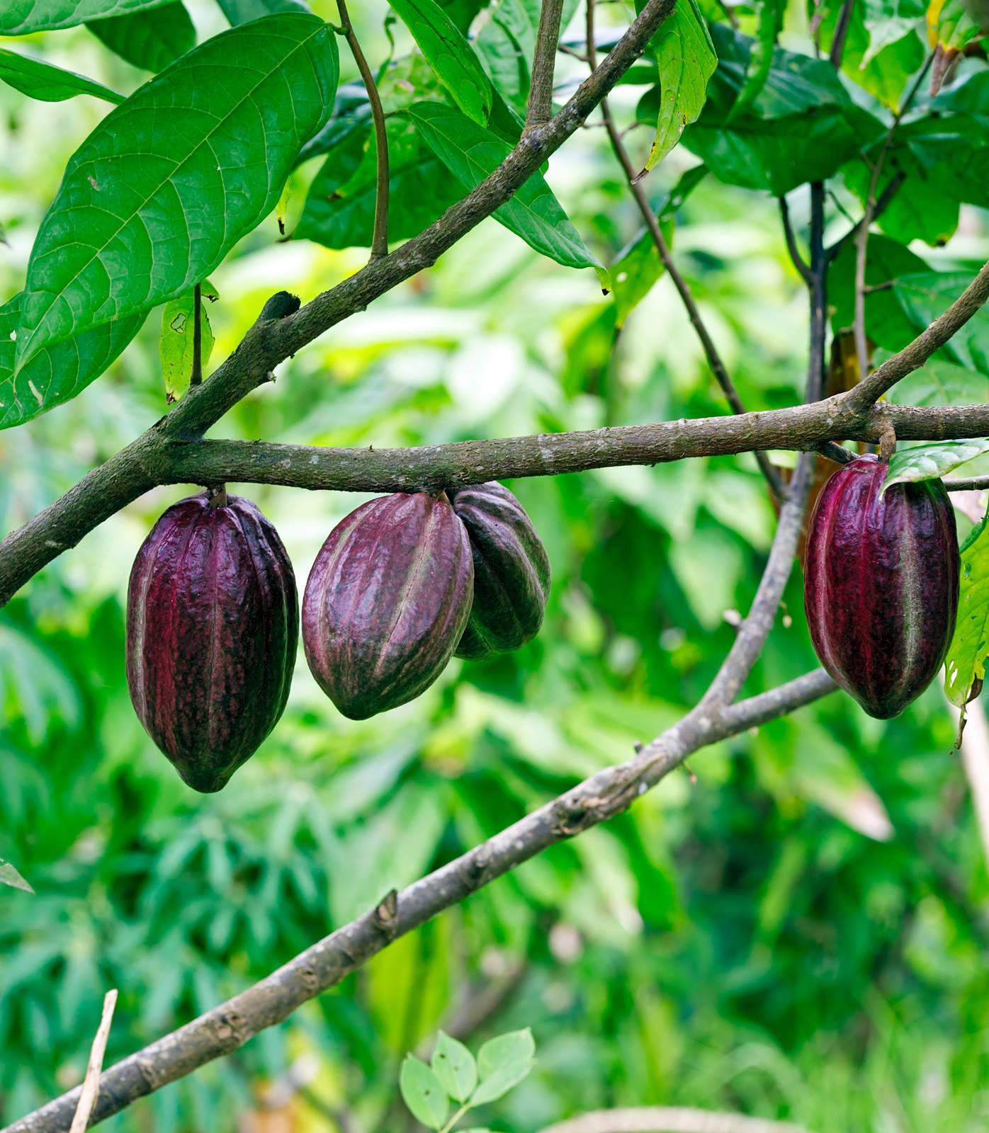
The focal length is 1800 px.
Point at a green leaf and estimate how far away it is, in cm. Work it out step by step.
Location: (177, 178)
Opposite edges: (17, 362), (324, 25)
Size in the image = √((324 - 17)² + (362 - 25)²) = 456 px
True size ≈ 24.1 cm
Depth = focal length · true size / size in the image = 1800 · 24.1 / 456 = 95.1 cm
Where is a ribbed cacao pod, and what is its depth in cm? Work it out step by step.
Location: (211, 636)
Opposite edges: (204, 790), (220, 496)
Size in the image = √((220 - 204)² + (790 - 496)²) = 294 px
True size ≈ 16.5 cm
Depth = focal length · true size / size in the image = 1800 · 16.5 / 294 = 101.0 cm
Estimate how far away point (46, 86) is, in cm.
105.2
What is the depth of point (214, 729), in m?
1.000
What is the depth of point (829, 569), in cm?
99.9
